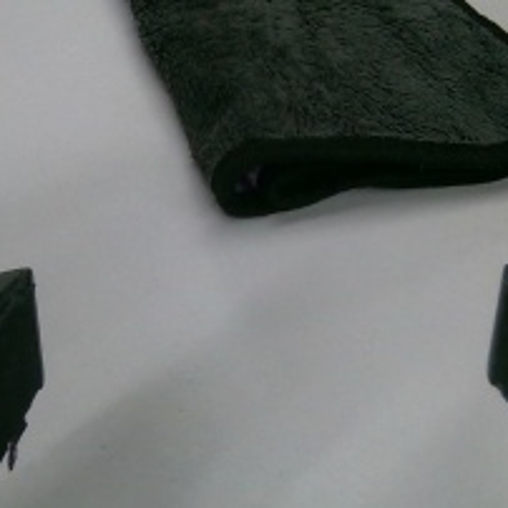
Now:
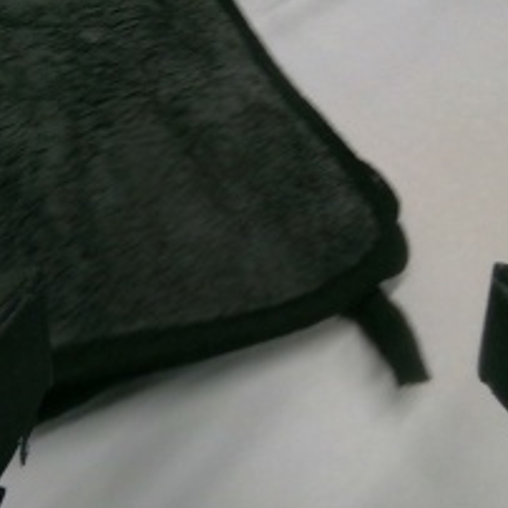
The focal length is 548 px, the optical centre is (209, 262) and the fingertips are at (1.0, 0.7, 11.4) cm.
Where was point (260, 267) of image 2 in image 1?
[467, 119]
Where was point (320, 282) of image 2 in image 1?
out of view
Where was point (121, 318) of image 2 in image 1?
[373, 128]
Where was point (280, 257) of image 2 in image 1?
[482, 114]
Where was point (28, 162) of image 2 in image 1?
[270, 22]
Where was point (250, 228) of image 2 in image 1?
[455, 91]
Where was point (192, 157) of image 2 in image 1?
[401, 38]
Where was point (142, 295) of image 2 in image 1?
[381, 118]
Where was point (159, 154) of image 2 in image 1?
[375, 33]
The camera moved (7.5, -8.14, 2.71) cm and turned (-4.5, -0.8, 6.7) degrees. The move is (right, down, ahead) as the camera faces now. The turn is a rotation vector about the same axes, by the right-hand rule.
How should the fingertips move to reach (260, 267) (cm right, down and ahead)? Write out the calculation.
Same point in image 1: (467, 119)
Lens distortion: small
With the camera's turn undone = (467, 119) rotated by (4.5, 0.8, -6.7) degrees = (462, 40)
Parallax in y = 40 - 267 = -227 px
Pixels from centre = 40 - 262 = -222 px
Depth = (focal length * move down - pixels from centre * move ahead) / parallax = (548 * (-8.14) - (-222) * 2.71) / (-227) = (-4460.72 - (-601.62)) / (-227) = -3859.1 / (-227) = 17.0 cm
Right of the camera = (x - centre x) * depth / focal length = (260 - 209) * 17.0 / 548 = 1.6 cm
Down from the camera = (y - centre y) * depth / focal length = (267 - 262) * 17.0 / 548 = 0.2 cm
From the fingertips = (right, down, depth) - fingertips = (1.6, 0.2, 17.0) - (1.0, 0.7, 11.4) = (0.6, -0.5, 5.6) cm
Between the fingers? no
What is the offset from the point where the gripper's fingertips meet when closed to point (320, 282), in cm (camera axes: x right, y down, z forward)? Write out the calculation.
Same point in image 1: out of view, so can't triangulate
Depth ≈ 16.6 cm
Right of the camera = (x - centre x) * depth / focal length = (320 - 209) * 16.6 / 548 = 3.4 cm
Down from the camera = (y - centre y) * depth / focal length = (282 - 262) * 16.6 / 548 = 0.6 cm
From the fingertips = (right, down, depth) - fingertips = (3.4, 0.6, 16.6) - (1.0, 0.7, 11.4) = (2.4, -0.1, 5.2) cm
Between the fingers? no
